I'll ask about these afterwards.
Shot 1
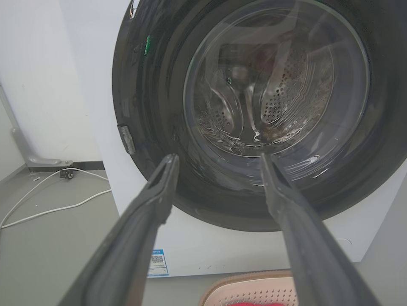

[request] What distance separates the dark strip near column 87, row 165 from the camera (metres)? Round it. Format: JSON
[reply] {"answer_m": 1.09}
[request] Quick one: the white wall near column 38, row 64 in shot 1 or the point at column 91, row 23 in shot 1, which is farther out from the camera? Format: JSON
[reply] {"answer": "white wall near column 38, row 64 in shot 1"}
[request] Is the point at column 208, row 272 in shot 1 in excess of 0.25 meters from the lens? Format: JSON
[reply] {"answer": true}
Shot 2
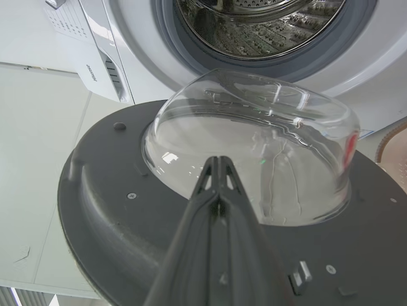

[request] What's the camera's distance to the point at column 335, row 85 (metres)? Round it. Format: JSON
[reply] {"answer_m": 0.42}
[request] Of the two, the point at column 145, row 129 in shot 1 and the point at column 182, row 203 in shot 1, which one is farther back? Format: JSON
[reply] {"answer": "point at column 182, row 203 in shot 1"}
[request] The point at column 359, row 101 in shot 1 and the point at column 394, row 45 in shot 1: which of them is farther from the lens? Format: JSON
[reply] {"answer": "point at column 359, row 101 in shot 1"}
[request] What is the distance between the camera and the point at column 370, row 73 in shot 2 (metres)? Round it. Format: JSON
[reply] {"answer_m": 0.37}
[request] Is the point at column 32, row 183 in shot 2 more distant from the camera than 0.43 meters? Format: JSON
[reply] {"answer": true}
